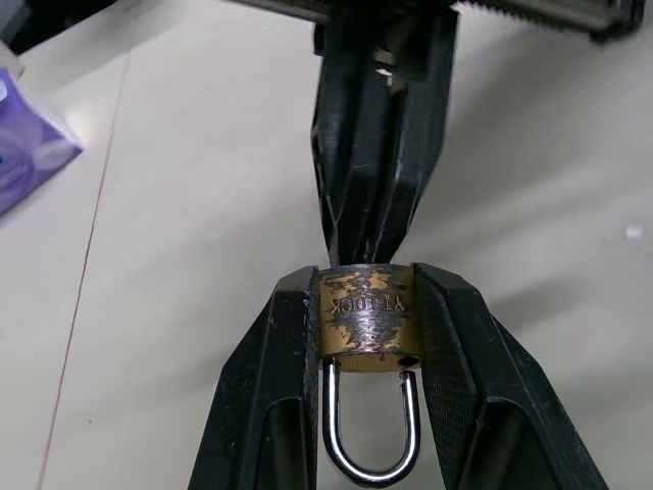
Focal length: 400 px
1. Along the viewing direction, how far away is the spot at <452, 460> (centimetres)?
6.8 cm
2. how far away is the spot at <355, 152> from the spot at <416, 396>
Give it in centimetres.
5.7 cm
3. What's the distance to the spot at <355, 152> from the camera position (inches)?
3.7 in
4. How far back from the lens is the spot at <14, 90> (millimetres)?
328 mm
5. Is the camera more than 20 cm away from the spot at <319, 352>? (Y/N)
N
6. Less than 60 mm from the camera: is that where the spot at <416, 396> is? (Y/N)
N
